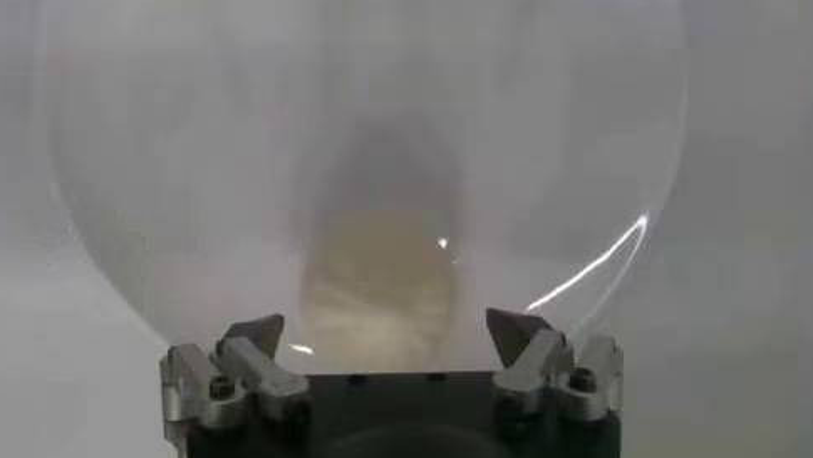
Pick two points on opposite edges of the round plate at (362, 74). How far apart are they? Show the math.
Real span ~ 31.4 cm
Edges: (46, 130), (681, 130)
Span in pixels = 681 - 46 = 635 px
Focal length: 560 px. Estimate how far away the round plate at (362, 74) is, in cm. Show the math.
Distance from the camera = focal length * real span / span in pixels = 560 * 31.4 / 635 = 27.7 cm
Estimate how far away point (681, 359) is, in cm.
32.9
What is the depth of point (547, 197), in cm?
30.3
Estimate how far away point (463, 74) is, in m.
0.29
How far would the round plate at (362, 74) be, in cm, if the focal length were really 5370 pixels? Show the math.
Distance from the camera = focal length * real span / span in pixels = 5370 * 31.4 / 635 = 265.5 cm
